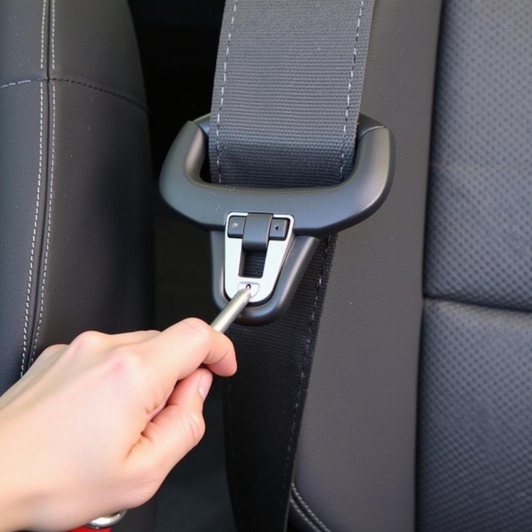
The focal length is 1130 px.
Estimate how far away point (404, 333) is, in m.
0.489
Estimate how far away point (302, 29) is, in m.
0.438
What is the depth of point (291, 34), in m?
0.439
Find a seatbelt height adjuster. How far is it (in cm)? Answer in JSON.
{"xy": [271, 215], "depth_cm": 41.8}
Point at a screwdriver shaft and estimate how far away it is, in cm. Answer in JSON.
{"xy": [231, 310], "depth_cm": 41.0}
